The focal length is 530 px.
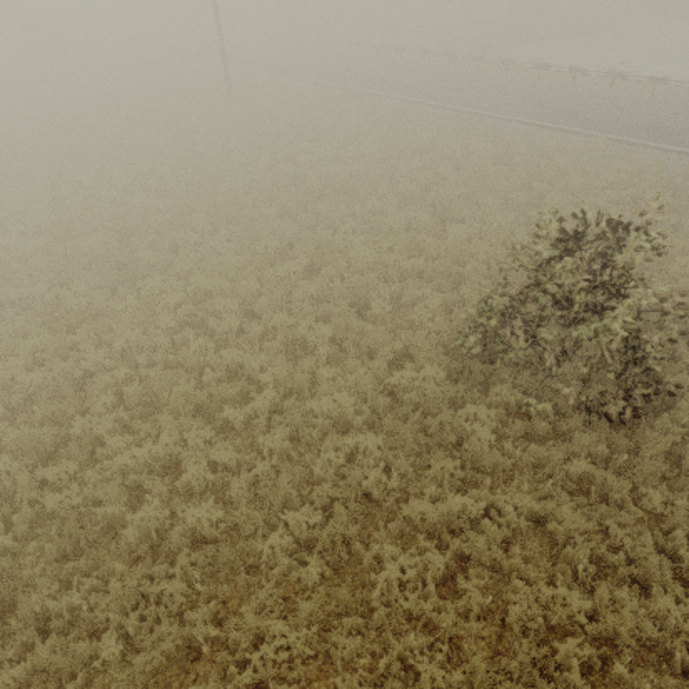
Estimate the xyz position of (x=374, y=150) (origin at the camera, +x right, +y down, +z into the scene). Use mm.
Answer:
(1146, -7385, 20156)

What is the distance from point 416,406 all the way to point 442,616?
3851 millimetres

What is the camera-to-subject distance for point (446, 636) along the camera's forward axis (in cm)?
648

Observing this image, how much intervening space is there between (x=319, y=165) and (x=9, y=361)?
11.8 m

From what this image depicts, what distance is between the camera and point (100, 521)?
7892mm

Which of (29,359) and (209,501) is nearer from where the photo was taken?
(209,501)

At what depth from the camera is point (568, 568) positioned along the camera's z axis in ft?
22.8

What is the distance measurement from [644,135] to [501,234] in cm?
1071

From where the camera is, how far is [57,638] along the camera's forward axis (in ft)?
22.1

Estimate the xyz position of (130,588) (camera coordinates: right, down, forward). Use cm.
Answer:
(-274, 312, 693)

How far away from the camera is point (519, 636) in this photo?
20.8 ft

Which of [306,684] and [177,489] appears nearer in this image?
[306,684]

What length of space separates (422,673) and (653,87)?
28.4m

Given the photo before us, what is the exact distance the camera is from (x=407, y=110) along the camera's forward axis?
23972 millimetres

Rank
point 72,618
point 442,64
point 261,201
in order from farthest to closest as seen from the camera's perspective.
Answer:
1. point 442,64
2. point 261,201
3. point 72,618

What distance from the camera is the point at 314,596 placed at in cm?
707

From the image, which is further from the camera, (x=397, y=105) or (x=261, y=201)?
(x=397, y=105)

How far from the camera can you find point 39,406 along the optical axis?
10132 mm

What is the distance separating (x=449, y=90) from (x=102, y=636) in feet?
90.1

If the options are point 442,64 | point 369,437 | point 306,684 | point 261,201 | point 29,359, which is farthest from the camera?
point 442,64

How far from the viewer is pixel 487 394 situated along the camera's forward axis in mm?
9928
